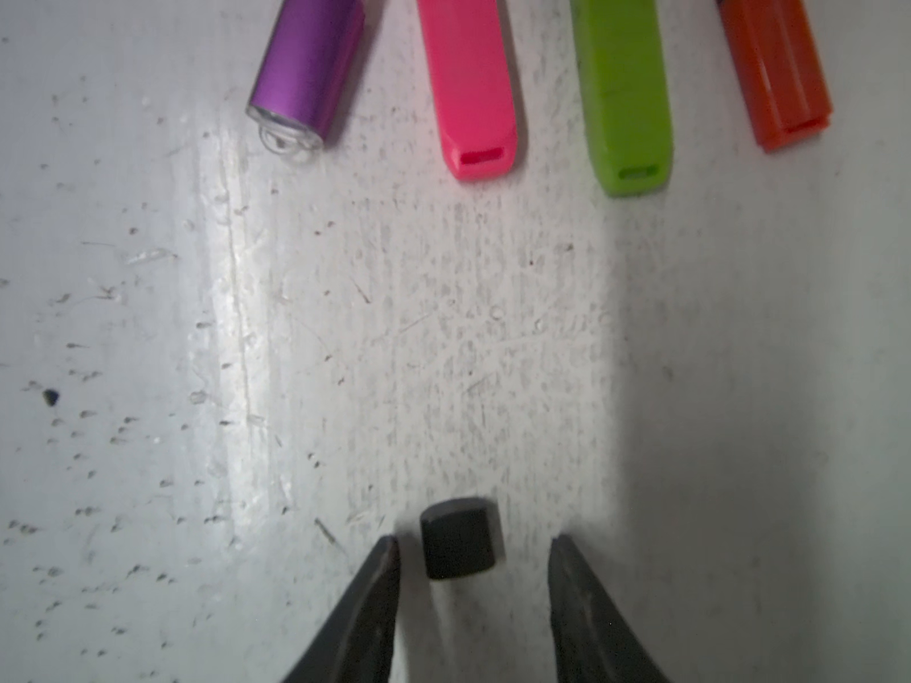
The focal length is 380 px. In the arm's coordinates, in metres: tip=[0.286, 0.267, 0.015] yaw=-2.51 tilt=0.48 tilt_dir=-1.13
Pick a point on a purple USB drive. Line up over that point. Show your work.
Purple USB drive: pixel (317, 29)
Where the gripper would land: (477, 557)
Offset right in the picture ≈ -0.037 m
Offset up in the picture ≈ 0.115 m
Picture right, in the arm's axes = (cos(yaw), sin(yaw)) = (cos(-2.51), sin(-2.51)) = (-0.807, -0.590)
Picture up, in the arm's axes = (-sin(yaw), cos(yaw)) = (0.590, -0.807)
Move = offset right × picture right + offset up × picture up = -0.037 × (-0.807, -0.590) + 0.115 × (0.590, -0.807) = (0.098, -0.071) m
New position = tip + move = (0.286, 0.267) + (0.098, -0.071) = (0.384, 0.196) m
Length of the move = √(0.098² + (-0.071)²) = 0.121 m
Already lined up (within 0.02 m)? 0.121 ≥ 0.02, so no
